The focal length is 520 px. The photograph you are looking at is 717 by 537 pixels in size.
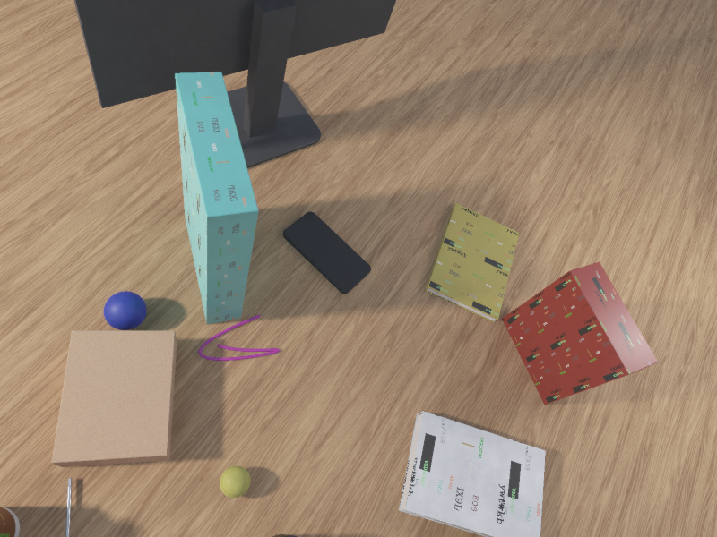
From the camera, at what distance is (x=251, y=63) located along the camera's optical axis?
2.688ft

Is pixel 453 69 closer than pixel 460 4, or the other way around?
pixel 453 69

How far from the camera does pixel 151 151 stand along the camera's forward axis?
90.1cm

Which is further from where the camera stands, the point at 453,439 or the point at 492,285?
the point at 492,285

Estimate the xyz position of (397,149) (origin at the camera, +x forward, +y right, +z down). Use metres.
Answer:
(1.051, 0.080, -0.244)

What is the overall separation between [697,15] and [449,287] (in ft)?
4.635

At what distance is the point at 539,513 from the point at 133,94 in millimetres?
860

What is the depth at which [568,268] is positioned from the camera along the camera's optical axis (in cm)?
103.0

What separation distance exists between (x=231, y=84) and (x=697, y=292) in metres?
1.056

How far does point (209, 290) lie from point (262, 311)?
15.7cm

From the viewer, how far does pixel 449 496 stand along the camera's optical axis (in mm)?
745

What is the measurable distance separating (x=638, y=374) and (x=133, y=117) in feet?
3.402

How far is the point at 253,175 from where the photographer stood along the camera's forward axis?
3.062ft

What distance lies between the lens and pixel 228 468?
68.8 centimetres

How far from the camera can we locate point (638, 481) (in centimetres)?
86.5

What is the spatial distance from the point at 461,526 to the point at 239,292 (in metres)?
0.456

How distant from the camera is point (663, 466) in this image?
88.9 centimetres

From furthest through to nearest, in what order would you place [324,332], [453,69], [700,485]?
[453,69]
[700,485]
[324,332]

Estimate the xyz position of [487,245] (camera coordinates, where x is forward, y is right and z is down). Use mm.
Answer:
(983, 245, -44)

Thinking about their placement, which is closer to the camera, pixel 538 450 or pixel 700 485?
pixel 538 450

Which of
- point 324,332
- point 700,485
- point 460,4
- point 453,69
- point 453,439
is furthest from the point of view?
point 460,4

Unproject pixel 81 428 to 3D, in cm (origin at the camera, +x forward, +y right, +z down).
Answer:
(64.2, -34.6, 19.9)

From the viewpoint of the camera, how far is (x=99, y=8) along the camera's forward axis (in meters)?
0.610
